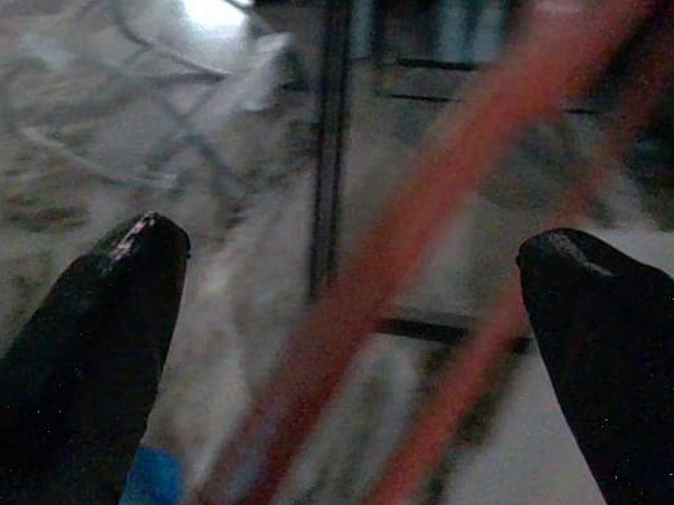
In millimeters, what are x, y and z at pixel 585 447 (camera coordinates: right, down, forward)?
(38, 30, 85)

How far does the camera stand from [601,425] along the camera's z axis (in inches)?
3.14

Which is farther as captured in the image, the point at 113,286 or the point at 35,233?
the point at 35,233

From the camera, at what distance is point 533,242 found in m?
0.101

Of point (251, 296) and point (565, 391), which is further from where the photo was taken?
point (251, 296)

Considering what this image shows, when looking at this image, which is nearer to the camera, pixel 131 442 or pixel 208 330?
pixel 131 442

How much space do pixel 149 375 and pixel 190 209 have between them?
945 mm

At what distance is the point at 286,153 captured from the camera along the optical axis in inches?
42.90

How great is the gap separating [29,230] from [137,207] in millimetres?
199

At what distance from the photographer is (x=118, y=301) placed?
0.227ft

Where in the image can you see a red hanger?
[466,173]

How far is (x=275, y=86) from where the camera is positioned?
1.004 meters

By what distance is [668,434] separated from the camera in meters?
0.067

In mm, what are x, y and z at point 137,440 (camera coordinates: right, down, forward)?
(-31, 29, 80)

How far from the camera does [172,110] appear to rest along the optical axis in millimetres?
883

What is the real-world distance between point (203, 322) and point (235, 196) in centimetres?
27.9

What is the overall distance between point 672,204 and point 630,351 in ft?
3.590

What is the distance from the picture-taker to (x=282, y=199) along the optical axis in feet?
3.317
